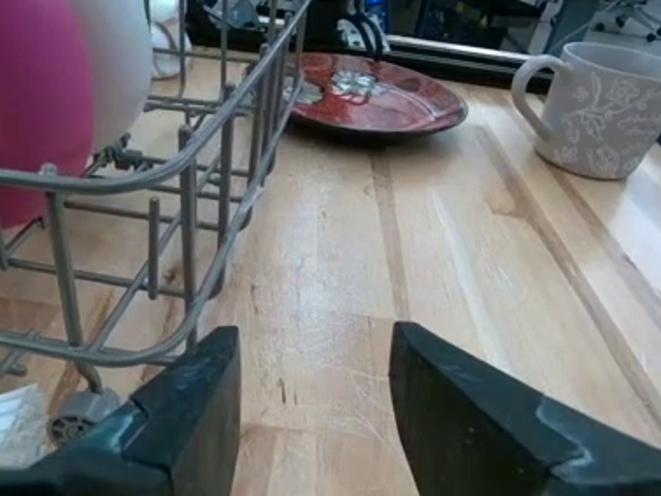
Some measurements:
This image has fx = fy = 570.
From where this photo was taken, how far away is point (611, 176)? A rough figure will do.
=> 53 cm
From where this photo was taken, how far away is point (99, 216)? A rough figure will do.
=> 34 cm
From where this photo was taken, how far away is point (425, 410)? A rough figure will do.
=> 9 cm
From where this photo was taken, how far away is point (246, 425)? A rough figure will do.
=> 23 cm
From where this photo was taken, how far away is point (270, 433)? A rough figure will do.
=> 23 cm
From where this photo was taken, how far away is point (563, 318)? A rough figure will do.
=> 34 cm
